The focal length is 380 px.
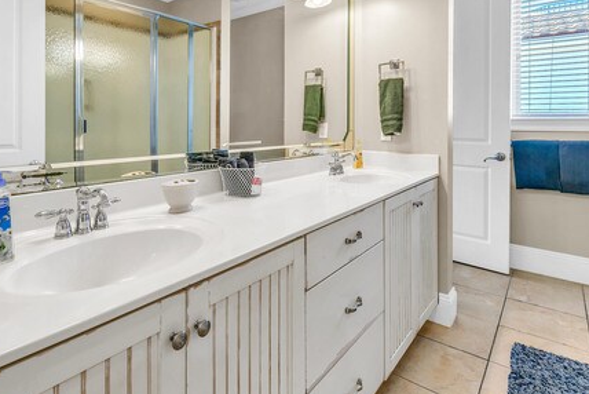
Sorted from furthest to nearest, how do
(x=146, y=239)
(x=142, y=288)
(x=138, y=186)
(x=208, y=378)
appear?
(x=138, y=186) → (x=146, y=239) → (x=208, y=378) → (x=142, y=288)

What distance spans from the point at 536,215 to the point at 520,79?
100 centimetres

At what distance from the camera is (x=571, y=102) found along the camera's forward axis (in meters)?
2.75

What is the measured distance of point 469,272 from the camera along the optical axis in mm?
2946

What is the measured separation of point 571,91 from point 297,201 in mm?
2457

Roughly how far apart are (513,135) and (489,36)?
2.48ft

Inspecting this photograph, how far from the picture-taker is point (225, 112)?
4.94ft

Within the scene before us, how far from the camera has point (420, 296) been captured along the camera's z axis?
1.88 m

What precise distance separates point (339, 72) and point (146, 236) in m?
1.69

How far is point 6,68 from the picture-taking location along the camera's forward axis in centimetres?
86

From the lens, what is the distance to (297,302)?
94cm

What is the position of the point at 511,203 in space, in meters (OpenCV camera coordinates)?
(1.63, 0.05, 3.03)

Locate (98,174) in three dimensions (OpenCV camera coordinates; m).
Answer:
(-0.57, -0.07, 1.06)

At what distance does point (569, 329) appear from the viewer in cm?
216

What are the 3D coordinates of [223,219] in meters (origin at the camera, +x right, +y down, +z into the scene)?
(-0.21, 0.07, 1.08)

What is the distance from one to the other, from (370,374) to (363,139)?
1.41 m

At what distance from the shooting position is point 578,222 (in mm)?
2811

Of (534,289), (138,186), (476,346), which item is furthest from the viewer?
(534,289)

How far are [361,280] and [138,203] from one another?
75 centimetres

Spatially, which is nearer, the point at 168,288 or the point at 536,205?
the point at 168,288

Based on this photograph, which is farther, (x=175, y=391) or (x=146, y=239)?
(x=146, y=239)

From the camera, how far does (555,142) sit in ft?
9.15
